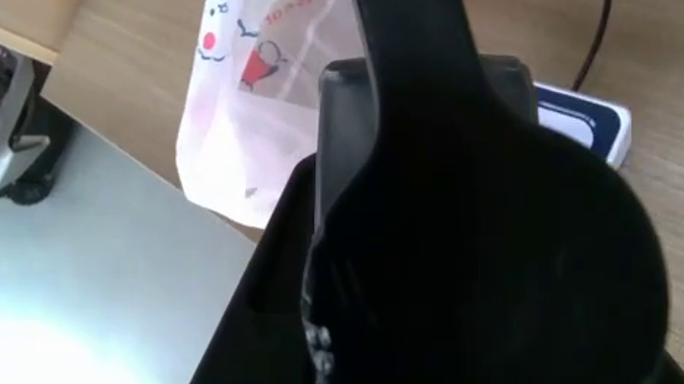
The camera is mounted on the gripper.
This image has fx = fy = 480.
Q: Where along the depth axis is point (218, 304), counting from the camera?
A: 133 centimeters
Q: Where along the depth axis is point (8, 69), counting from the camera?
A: 158 centimeters
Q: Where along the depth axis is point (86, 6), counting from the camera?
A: 66 centimeters
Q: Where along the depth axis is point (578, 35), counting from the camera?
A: 35 centimeters
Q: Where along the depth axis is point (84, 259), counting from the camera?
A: 160 centimeters
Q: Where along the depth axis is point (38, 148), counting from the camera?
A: 161 centimeters
